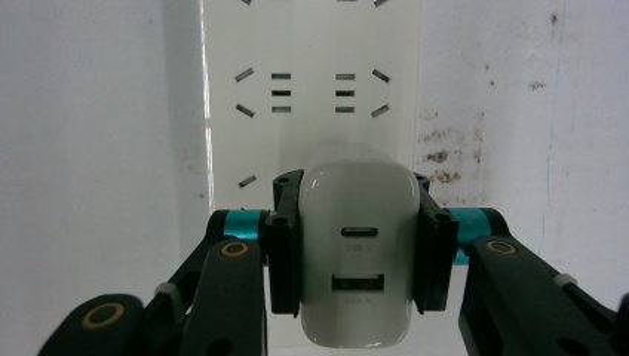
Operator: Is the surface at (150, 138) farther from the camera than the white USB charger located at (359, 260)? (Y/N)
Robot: Y
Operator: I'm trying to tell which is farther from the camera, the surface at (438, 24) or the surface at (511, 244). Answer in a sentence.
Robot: In this photo, of the surface at (438, 24) and the surface at (511, 244), the more distant one is the surface at (438, 24).
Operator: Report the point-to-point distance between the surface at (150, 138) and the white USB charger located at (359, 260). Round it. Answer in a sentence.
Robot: The estimated distance from the white USB charger located at (359, 260) to the surface at (150, 138) is 12 centimeters.
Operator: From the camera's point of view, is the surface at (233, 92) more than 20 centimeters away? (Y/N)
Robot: N
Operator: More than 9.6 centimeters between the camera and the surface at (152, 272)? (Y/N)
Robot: Y
